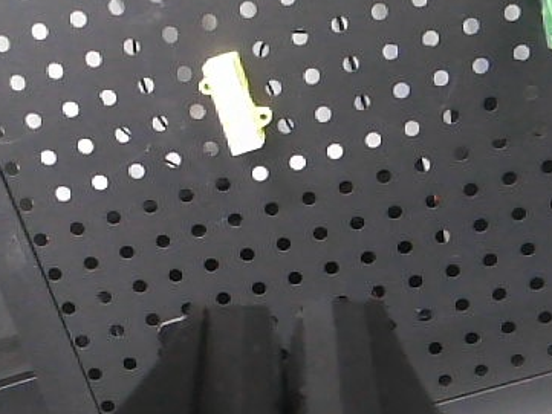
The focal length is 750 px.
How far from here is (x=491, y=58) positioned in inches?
11.06

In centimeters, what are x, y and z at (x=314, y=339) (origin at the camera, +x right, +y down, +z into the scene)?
(0.5, 1.7, 9.9)

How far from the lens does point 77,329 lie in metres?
0.314

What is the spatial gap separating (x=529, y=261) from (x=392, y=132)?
0.078 m

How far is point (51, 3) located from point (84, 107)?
0.040 m

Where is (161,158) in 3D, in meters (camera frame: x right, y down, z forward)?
(-0.045, -0.019, 0.294)

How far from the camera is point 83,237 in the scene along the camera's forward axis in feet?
0.996

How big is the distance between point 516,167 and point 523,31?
0.052 m

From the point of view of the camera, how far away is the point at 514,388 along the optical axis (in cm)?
32.1

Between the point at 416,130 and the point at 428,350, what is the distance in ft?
0.308

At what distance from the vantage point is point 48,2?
0.911 feet

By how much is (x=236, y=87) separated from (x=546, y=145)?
4.81 inches

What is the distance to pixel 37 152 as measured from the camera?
29.4 cm

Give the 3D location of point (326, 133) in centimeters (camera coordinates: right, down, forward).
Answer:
(2.0, -2.8, 29.0)

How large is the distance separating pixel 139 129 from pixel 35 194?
0.049 m

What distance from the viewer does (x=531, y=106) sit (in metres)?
0.286

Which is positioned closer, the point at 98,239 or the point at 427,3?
the point at 427,3

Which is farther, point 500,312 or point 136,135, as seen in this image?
point 500,312

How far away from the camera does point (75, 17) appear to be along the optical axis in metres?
0.282

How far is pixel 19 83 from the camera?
0.948 ft

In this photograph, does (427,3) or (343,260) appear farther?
(343,260)
